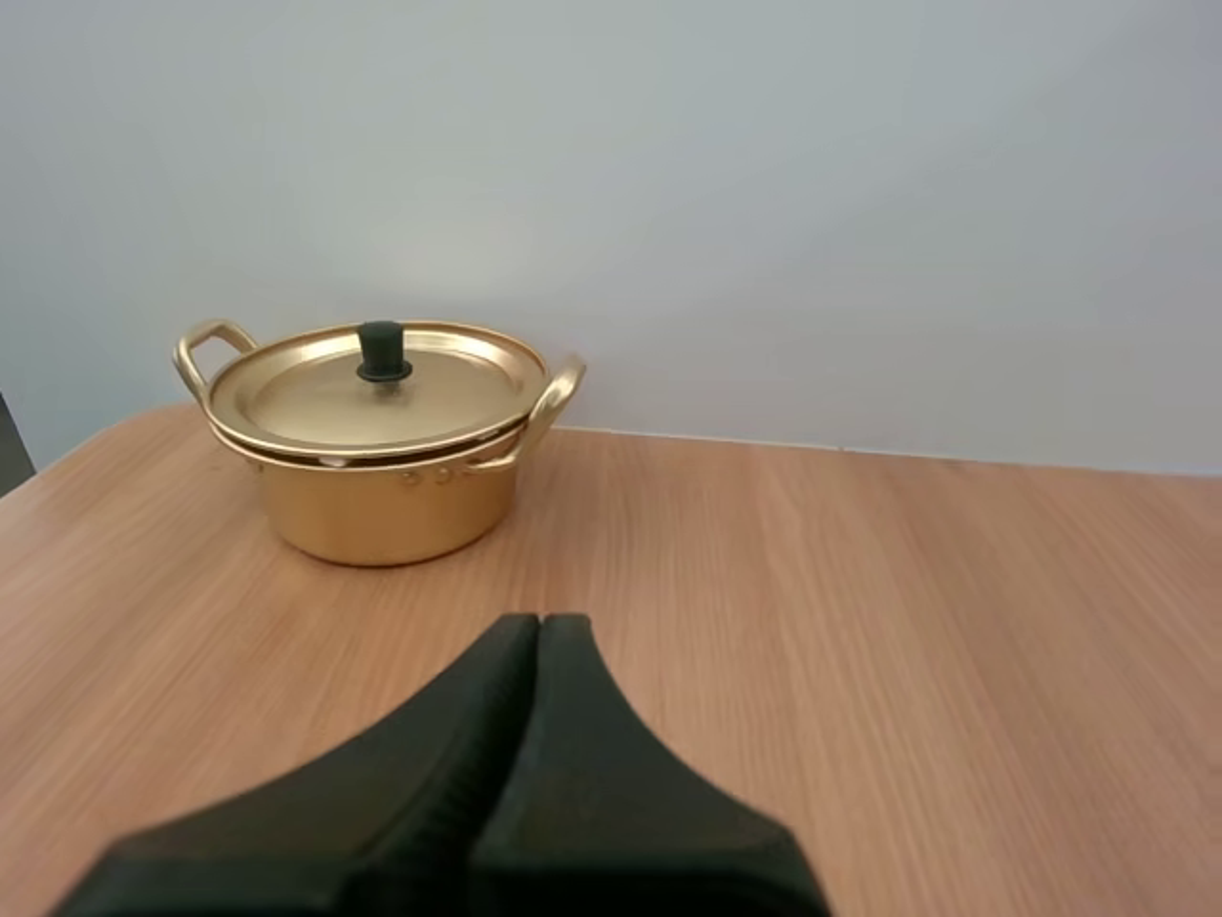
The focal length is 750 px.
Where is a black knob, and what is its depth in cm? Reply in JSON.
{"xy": [382, 352], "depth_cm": 37.3}
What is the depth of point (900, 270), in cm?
44.4
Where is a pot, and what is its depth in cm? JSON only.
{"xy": [394, 509], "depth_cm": 33.9}
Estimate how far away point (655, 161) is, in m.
0.42
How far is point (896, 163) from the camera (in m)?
0.41
